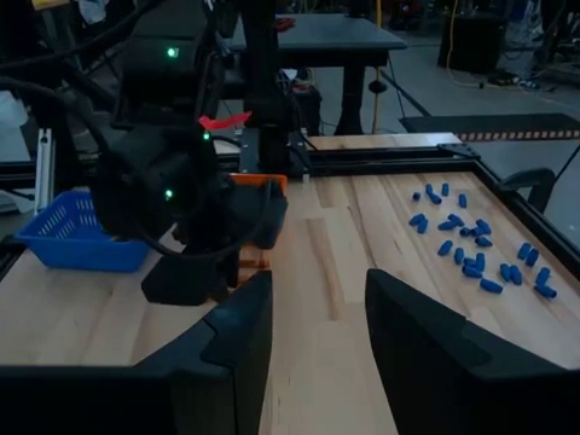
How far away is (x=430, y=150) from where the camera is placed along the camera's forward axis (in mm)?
764

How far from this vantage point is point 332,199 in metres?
0.646

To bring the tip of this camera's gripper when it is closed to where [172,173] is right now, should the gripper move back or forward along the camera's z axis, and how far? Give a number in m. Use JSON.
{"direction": "forward", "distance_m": 0.170}

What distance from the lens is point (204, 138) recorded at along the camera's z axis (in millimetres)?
319

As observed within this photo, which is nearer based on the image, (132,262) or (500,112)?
(132,262)

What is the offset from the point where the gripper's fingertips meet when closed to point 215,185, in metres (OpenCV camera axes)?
(-0.076, -0.048, 0.251)

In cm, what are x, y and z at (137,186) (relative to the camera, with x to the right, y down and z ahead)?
(-10.1, -2.0, 25.7)

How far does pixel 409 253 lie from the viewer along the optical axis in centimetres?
53.4

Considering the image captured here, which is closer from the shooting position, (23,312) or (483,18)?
(23,312)

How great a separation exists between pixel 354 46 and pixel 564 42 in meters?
4.313

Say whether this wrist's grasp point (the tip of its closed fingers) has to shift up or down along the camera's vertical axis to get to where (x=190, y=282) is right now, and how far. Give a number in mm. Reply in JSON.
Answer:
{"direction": "down", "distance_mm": 36}

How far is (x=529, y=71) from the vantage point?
4186 millimetres

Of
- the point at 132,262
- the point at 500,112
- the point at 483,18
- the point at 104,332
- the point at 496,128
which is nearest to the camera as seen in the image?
the point at 104,332

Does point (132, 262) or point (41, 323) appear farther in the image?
point (132, 262)

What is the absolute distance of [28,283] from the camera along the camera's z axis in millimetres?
477

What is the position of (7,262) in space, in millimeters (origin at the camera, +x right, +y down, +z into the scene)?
(-378, 61, 513)

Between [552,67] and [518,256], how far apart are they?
181.03 inches

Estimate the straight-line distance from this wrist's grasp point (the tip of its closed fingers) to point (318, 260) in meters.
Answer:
0.413

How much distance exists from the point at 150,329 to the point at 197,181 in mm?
197

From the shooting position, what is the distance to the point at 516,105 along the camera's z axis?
3491 mm

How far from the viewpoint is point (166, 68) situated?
0.963ft

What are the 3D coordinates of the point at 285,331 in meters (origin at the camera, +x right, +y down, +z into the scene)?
(-0.005, 0.122, 0.421)

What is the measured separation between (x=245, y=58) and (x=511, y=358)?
24.10 inches

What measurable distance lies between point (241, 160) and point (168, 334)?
37.0cm

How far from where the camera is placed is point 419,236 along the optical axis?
0.565 m

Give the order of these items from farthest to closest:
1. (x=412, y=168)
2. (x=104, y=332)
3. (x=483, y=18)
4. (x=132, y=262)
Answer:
(x=483, y=18) > (x=412, y=168) > (x=132, y=262) > (x=104, y=332)

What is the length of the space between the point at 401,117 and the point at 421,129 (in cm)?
28.8
